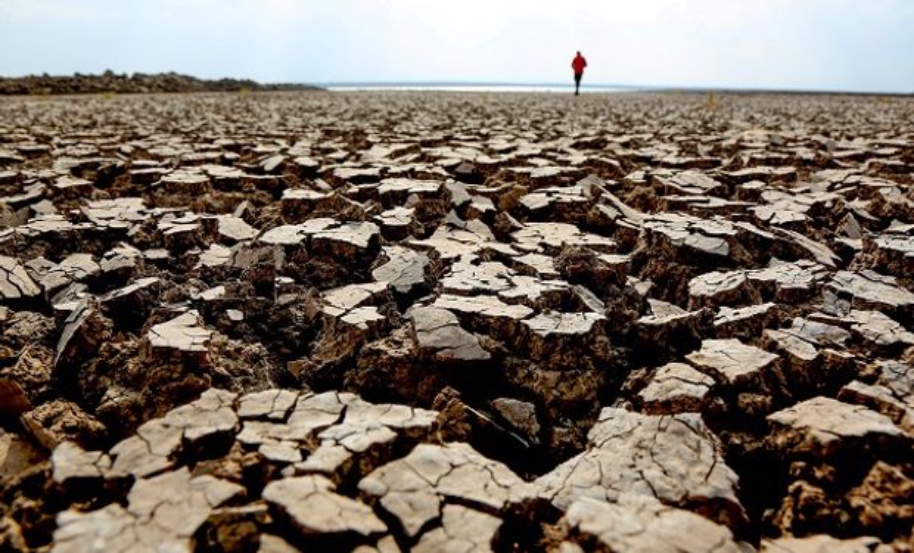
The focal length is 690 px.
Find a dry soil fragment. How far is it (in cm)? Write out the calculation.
Location: (649, 465)
Endpoints: (540, 477), (736, 475)
Apparent size = √((736 - 540)² + (477 - 475)²) = 196 px
Actual size ≈ 14.0 cm
Distance = focal length · actual size / apparent size = 690 · 14.0 / 196 = 49.3 cm
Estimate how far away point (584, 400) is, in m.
0.610
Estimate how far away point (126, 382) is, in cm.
60.2
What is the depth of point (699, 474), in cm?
48.1
